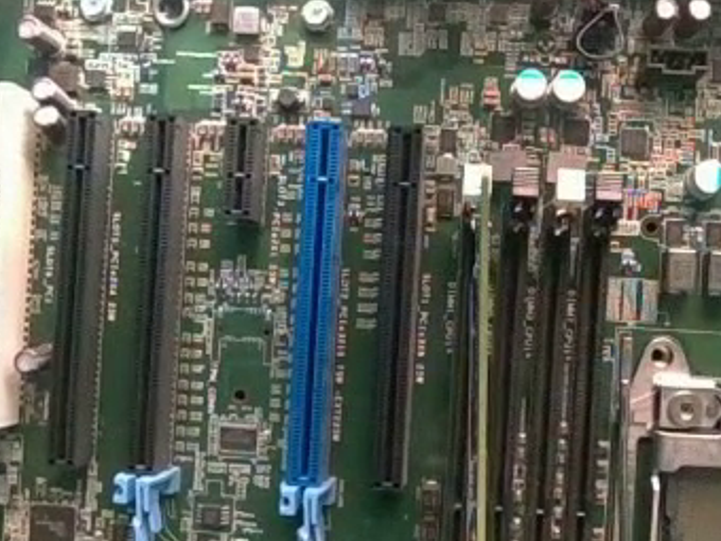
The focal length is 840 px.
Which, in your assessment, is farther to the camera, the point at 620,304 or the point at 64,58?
the point at 64,58

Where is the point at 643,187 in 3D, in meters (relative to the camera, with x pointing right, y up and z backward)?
(0.072, 0.021, -0.208)

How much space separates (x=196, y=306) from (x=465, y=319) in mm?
70

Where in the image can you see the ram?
(484, 416)

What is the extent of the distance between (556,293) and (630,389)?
30mm

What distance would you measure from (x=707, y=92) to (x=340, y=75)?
0.310 ft

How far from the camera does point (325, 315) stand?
0.209 meters

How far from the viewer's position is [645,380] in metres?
0.205

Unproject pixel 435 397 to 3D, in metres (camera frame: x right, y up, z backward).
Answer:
(0.020, -0.033, -0.213)

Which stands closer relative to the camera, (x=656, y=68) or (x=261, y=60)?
(x=656, y=68)

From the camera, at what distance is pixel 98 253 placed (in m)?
0.221

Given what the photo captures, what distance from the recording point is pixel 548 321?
208 mm

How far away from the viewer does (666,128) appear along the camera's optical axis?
208 millimetres

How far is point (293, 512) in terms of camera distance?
0.201 metres

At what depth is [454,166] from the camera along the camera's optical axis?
21.3 centimetres

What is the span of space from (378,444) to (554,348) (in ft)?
0.165

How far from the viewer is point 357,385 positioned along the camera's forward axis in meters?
0.215
